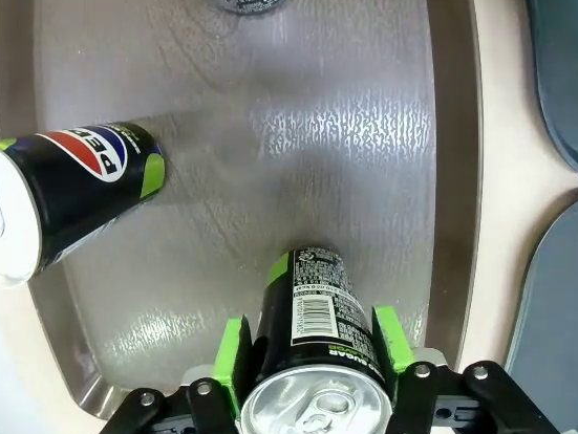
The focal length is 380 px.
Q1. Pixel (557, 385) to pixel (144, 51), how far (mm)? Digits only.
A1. 405

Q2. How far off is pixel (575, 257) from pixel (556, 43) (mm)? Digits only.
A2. 147

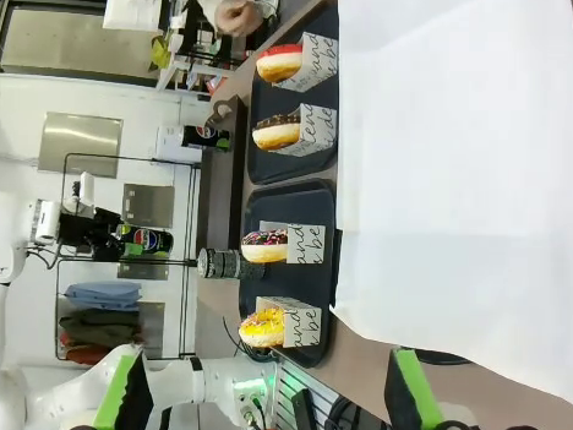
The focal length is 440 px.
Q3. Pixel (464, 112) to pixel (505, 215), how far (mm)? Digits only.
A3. 99

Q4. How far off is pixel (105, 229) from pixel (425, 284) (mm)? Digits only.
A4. 639

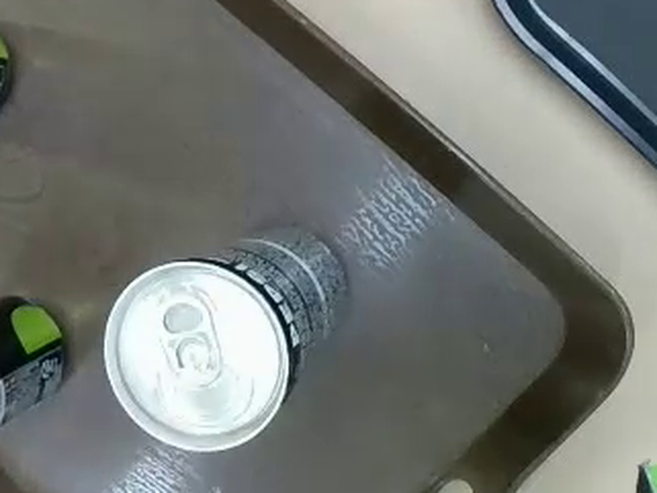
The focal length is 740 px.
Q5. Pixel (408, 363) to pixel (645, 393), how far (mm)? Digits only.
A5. 103

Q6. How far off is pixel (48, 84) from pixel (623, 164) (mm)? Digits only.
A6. 249

